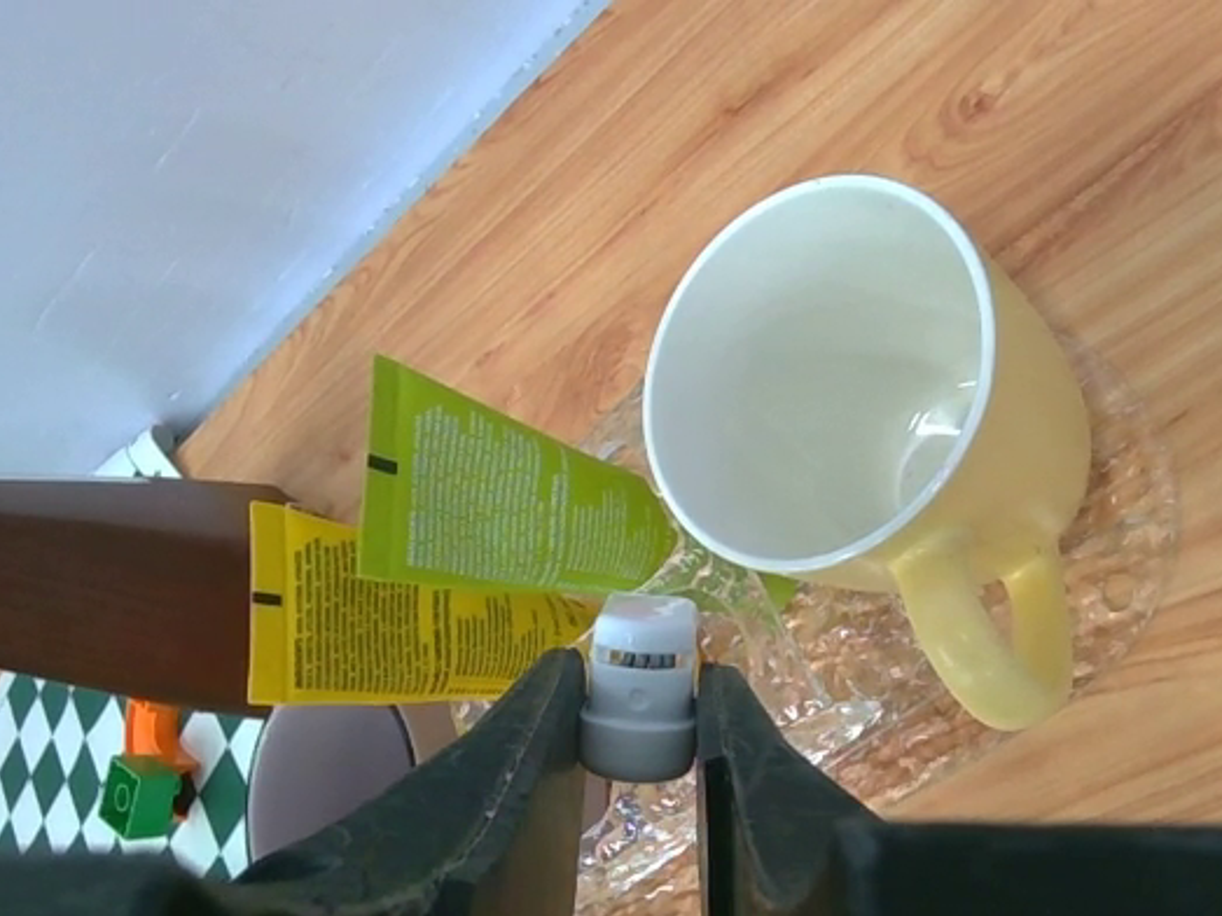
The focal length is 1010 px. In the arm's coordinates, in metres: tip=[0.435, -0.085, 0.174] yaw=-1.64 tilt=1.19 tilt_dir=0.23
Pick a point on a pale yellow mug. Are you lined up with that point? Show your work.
Pale yellow mug: at (868, 426)
Where the gripper would land if lowered straight down: (1005, 716)
Error right in the picture ≈ -0.022 m
Error up in the picture ≈ 0.079 m
Picture right, in the arm's axes = (cos(yaw), sin(yaw)) = (cos(-1.64), sin(-1.64)) = (-0.069, -0.998)
Picture up, in the arm's axes = (-sin(yaw), cos(yaw)) = (0.998, -0.069)
Move = error right × picture right + error up × picture up = -0.022 × (-0.069, -0.998) + 0.079 × (0.998, -0.069) = (0.080, 0.017) m
Target = tip + move = (0.435, -0.085) + (0.080, 0.017) = (0.515, -0.068) m
Distance to move = √(0.080² + 0.017²) = 0.082 m
Lined up (within 0.02 m)? 0.082 ≥ 0.02, so no
